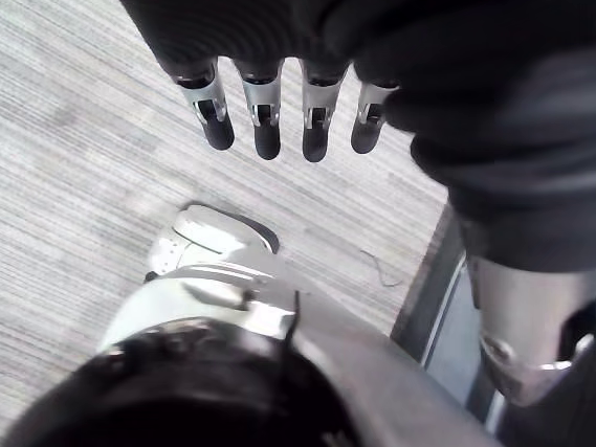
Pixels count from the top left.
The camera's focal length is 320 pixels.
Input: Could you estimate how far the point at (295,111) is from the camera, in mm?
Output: 665 millimetres
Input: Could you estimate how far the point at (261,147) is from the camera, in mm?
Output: 180 millimetres
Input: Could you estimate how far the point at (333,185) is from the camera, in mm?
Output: 665 millimetres
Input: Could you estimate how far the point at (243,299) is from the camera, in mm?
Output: 147 millimetres
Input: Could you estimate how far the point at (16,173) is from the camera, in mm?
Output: 544 millimetres
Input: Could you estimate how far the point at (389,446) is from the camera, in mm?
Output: 92 millimetres
